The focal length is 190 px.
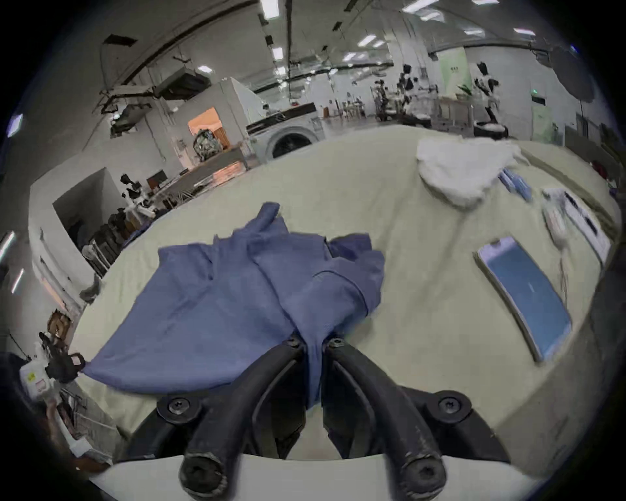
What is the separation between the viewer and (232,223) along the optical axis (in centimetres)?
41.4

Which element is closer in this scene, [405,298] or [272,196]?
[405,298]

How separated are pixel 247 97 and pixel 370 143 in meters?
7.355

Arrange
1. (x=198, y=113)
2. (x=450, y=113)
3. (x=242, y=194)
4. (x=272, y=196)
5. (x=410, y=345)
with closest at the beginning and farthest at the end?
(x=410, y=345) < (x=272, y=196) < (x=242, y=194) < (x=450, y=113) < (x=198, y=113)

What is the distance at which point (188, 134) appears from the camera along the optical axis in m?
4.567

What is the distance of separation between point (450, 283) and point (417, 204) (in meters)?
0.150

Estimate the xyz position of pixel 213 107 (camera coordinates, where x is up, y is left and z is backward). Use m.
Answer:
(4.650, 3.255, -4.263)

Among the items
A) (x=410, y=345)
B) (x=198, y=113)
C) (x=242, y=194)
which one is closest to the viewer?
(x=410, y=345)

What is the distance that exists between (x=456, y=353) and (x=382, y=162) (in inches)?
17.34

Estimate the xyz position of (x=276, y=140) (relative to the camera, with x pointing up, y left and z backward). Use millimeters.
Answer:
(887, 292, -1302)

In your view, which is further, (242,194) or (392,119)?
(392,119)

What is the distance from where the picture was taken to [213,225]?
456 mm

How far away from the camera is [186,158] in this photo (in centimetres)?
474.4

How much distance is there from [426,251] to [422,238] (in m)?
0.023

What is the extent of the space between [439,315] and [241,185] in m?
0.755

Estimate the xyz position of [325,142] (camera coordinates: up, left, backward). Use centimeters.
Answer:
(55.1, -6.2, -84.3)

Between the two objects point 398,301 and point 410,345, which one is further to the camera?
point 398,301

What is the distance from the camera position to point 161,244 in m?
0.529

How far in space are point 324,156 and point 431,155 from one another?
385 mm

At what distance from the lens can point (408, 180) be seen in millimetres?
316

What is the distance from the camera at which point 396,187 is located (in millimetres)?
309

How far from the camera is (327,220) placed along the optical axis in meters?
0.299

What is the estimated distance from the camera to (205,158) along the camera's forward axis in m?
1.243
